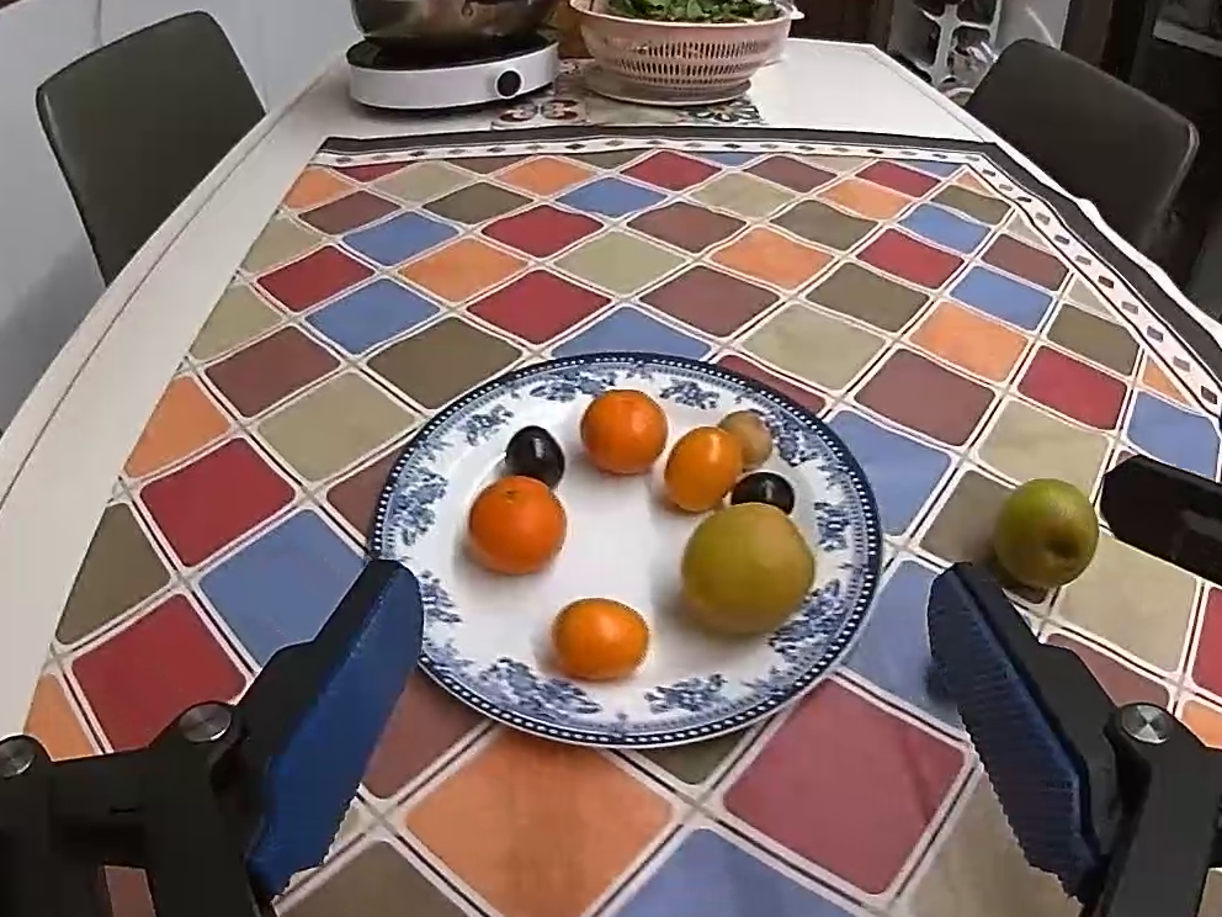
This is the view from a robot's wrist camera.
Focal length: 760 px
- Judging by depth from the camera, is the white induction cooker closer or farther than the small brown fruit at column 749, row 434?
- farther
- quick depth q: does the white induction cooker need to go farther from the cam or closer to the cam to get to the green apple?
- closer
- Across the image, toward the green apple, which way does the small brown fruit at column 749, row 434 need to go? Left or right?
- right
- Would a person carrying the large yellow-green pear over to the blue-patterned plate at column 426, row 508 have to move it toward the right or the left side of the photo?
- left
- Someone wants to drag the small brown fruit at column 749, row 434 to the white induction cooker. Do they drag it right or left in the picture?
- left
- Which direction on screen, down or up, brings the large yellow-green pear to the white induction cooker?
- up
